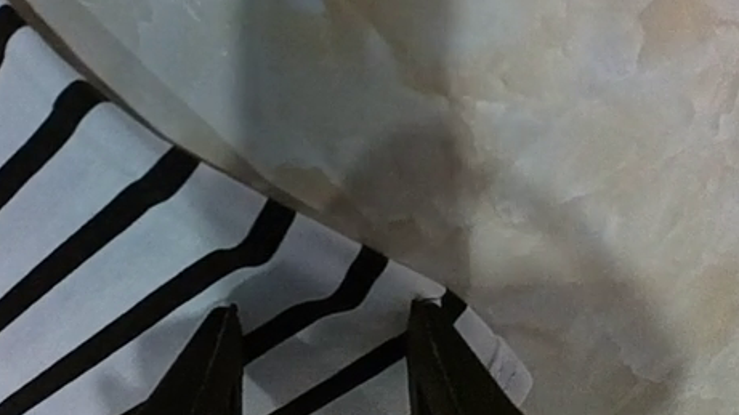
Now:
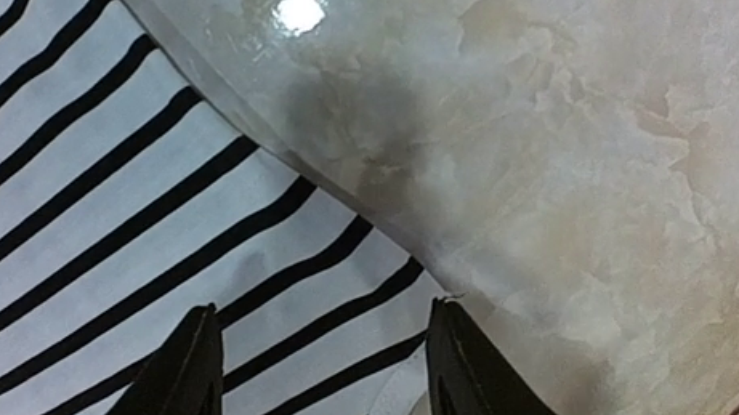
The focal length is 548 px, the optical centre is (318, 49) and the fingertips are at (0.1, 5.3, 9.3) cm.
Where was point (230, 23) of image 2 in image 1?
[304, 27]
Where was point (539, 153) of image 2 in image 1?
[714, 193]
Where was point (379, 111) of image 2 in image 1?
[532, 156]
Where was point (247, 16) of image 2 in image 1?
[332, 16]
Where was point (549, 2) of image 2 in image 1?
out of view
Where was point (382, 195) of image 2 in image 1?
[527, 270]
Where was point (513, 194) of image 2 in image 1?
[682, 248]
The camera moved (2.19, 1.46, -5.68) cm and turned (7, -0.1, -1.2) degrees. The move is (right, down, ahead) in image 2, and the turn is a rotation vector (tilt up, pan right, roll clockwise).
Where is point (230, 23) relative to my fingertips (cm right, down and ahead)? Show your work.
Match in image 1: (304, 27)
Lens distortion: small
Corrected for the turn = (304, 27) rotated by (-7, 0.1, 1.2) degrees = (305, 94)
Parallax in x = 305 - 230 = 75 px
Pixels from centre = 305 - 318 = -13 px
Depth = (focal length × move right - pixels from centre × move ahead) / parallax = (548 × 2.19 - (-13) × (-5.68)) / 75 = (1200.12 - 73.84) / 75 = 1126.28 / 75 = 15.0 cm
Right of the camera = (x - centre x) × depth / focal length = (230 - 318) × 15.0 / 548 = -2.4 cm
Down from the camera = (y - centre y) × depth / focal length = (23 - 49) × 15.0 / 548 = -0.7 cm
From the fingertips = (right, down, depth) - fingertips = (-2.4, -0.7, 15.0) - (0.1, 5.3, 9.3) = (-2.5, -6.0, 5.7) cm
If I closed now, would that point be between the fingertips? no
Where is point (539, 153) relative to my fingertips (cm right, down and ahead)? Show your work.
Match in image 1: (714, 193)
Lens distortion: too large to triangulate
Depth ≈ 14.6 cm
Right of the camera ≈ 6.3 cm
Down from the camera ≈ 3.0 cm
From the fingertips = (right, down, depth) - fingertips = (6.3, 3.0, 14.6) - (0.1, 5.3, 9.3) = (6.2, -2.3, 5.3) cm
If I closed now, would that point be between the fingertips? no
